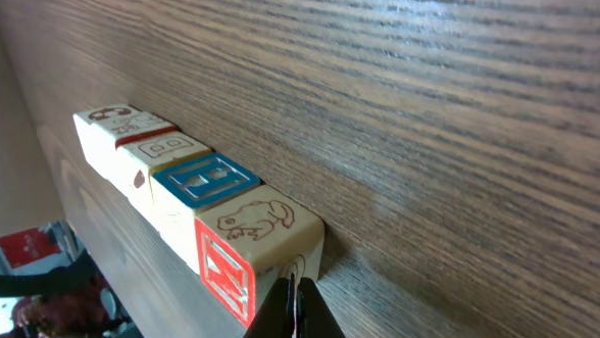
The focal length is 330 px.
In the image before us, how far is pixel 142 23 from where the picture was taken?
14.4cm

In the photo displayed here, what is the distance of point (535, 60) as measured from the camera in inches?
2.19

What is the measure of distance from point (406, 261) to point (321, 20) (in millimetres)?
66

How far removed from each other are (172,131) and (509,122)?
13.3cm

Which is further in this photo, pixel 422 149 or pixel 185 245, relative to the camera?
pixel 185 245

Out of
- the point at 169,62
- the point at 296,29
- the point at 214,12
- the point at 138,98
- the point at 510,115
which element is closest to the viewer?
the point at 510,115

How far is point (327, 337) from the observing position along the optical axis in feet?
0.20

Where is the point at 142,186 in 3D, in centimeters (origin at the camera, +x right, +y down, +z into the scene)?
(-6.2, 0.7, 12.8)

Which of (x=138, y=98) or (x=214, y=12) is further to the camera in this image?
(x=138, y=98)

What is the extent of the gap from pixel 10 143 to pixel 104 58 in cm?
42.7

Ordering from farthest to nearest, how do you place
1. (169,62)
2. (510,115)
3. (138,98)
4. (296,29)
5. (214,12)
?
(138,98), (169,62), (214,12), (296,29), (510,115)

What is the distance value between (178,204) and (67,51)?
0.20 meters

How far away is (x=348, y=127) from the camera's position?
0.09 meters

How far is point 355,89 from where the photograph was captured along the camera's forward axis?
3.21 inches

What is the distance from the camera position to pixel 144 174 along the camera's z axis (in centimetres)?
12.4

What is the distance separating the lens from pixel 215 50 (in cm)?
11.4

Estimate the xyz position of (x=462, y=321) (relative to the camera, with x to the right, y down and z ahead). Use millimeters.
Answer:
(41, 38, 83)

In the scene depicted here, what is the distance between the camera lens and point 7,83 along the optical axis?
446 millimetres

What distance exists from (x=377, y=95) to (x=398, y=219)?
3.2 cm

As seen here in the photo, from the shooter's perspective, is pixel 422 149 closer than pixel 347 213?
Yes

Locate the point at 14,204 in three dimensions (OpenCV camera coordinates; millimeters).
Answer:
(-455, 57, 515)

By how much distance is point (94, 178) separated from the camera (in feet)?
1.03

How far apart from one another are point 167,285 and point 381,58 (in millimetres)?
253
